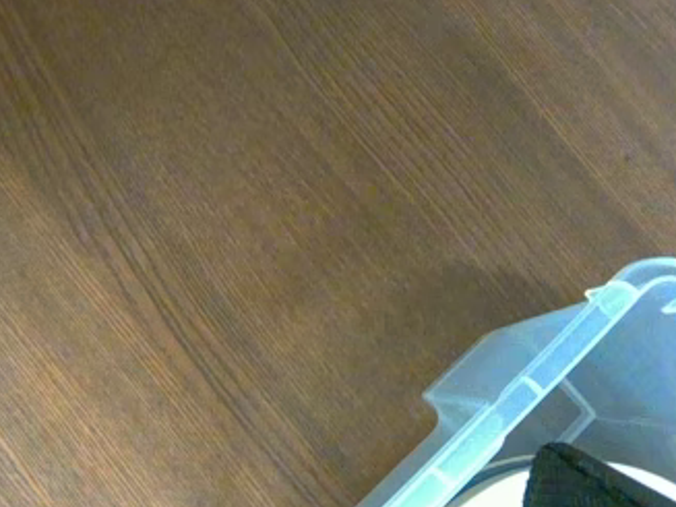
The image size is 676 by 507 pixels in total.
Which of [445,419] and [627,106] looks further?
[627,106]

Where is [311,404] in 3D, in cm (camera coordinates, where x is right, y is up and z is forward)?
(-1.6, -8.5, 38.4)

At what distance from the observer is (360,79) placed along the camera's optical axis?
0.429 meters

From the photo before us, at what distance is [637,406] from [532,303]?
0.262 feet

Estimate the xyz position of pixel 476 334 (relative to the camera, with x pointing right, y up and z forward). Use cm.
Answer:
(7.9, -4.7, 41.8)

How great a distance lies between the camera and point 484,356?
0.391 meters

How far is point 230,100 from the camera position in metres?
0.404

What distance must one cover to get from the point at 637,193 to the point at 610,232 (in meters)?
0.034

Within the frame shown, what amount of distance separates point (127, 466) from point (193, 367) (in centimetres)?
6.4

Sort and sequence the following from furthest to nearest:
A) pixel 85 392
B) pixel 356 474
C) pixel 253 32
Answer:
pixel 253 32 → pixel 356 474 → pixel 85 392

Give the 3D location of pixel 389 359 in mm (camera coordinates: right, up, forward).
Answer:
(28, -61, 401)

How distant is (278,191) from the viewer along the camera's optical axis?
40.1 centimetres

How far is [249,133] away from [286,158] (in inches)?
1.06

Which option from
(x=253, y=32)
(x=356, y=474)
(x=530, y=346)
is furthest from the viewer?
(x=253, y=32)

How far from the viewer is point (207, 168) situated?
39.2cm

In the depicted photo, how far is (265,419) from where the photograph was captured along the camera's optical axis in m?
0.376

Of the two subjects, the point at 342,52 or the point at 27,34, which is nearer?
the point at 27,34

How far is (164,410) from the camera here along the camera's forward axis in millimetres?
362

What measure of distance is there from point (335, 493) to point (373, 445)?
34mm

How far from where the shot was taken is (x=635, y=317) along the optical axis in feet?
1.101

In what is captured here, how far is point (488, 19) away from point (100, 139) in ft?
0.864

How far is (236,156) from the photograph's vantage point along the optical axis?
0.398 m

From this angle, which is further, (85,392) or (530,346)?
(85,392)
